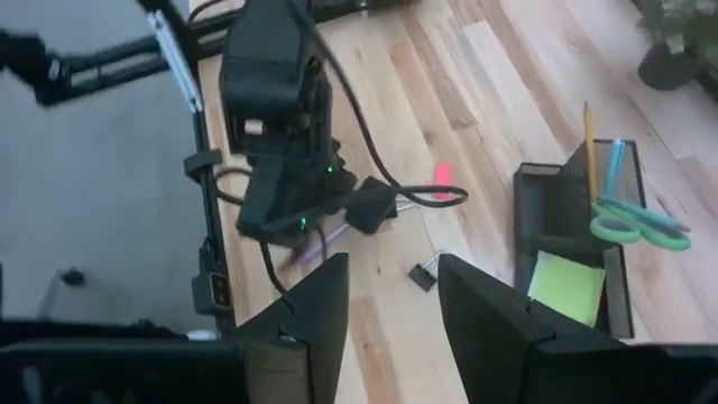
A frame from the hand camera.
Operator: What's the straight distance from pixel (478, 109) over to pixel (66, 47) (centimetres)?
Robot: 239.8
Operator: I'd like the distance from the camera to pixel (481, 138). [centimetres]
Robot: 52.9
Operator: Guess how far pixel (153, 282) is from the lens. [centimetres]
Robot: 141.4
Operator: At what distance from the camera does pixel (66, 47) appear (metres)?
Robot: 1.973
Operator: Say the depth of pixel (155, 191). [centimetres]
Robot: 155.9
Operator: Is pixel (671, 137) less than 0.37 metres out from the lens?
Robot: no
